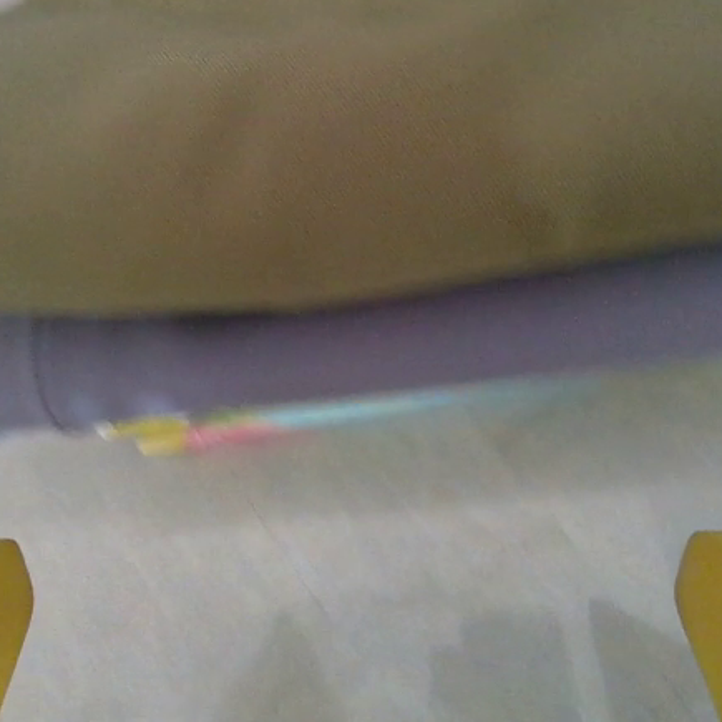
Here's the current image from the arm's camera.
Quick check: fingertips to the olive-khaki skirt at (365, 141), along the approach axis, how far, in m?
I'd say 0.026 metres.

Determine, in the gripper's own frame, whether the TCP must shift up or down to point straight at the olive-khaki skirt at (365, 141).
You'd move up.

